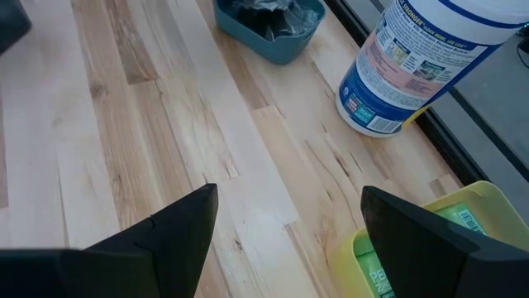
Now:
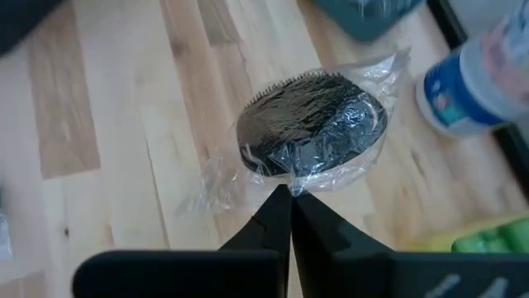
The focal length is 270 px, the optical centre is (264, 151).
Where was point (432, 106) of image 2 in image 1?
[348, 111]
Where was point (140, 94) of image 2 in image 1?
[57, 134]
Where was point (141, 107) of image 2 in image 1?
[57, 145]
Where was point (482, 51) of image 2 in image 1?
[367, 52]
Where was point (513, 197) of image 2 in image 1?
[450, 188]
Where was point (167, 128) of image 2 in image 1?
[81, 162]
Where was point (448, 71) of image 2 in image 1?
[351, 76]
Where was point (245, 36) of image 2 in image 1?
[162, 72]
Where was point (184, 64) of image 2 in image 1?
[102, 103]
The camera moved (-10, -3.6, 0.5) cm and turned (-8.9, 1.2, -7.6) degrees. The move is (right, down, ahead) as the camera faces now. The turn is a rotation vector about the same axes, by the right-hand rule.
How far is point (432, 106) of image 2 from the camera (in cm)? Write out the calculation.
Same point in image 1: (348, 111)
Lens distortion: small
With the camera's turn undone = (348, 111) rotated by (8.9, -1.2, 7.6) degrees = (352, 79)
Disparity in x = 352 - 432 = -80 px
Pixels from centre = 352 - 264 = 88 px
Depth = (focal length * move right - pixels from centre * move ahead) / disparity = (270 * (-10) - 88 * 0.5) / (-80) = (-2700 - 44) / (-80) = -2744 / (-80) = 34.3 cm
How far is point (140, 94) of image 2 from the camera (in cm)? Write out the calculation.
Same point in image 1: (57, 134)
Lens distortion: small
With the camera's turn undone = (57, 134) rotated by (8.9, -1.2, 7.6) degrees = (48, 61)
Disparity in x = 48 - 140 = -92 px
Pixels from centre = 48 - 264 = -216 px
Depth = (focal length * move right - pixels from centre * move ahead) / disparity = (270 * (-10) - (-216) * 0.5) / (-92) = (-2700 - (-108)) / (-92) = -2592 / (-92) = 28.2 cm
